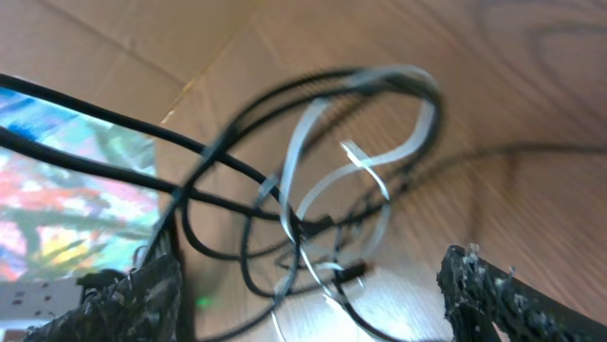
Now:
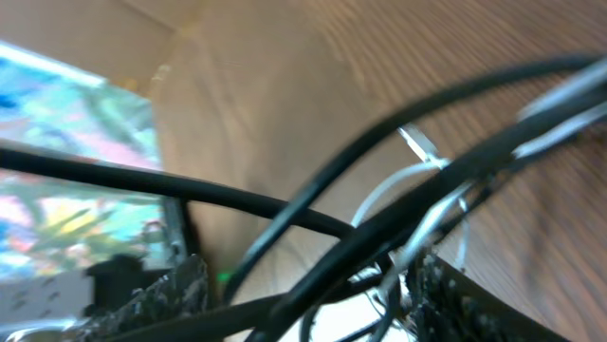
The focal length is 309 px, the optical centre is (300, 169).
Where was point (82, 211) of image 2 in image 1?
[76, 242]
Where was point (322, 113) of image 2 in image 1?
hidden
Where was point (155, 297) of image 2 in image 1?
on the gripper
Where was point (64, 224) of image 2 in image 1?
[56, 255]
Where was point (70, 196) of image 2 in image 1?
[67, 226]
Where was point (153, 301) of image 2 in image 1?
on the gripper
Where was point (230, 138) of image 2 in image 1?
[221, 174]
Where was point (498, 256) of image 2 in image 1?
[422, 270]
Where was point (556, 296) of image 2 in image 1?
hidden
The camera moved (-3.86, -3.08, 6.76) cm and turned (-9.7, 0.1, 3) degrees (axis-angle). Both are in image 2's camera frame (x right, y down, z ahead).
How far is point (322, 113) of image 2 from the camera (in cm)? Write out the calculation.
In image 1: hidden, so can't triangulate
Estimated depth ~ 41.2 cm
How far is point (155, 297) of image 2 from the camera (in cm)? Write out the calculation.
In image 1: it moves with the camera, so can't triangulate
Estimated depth ~ 6.8 cm
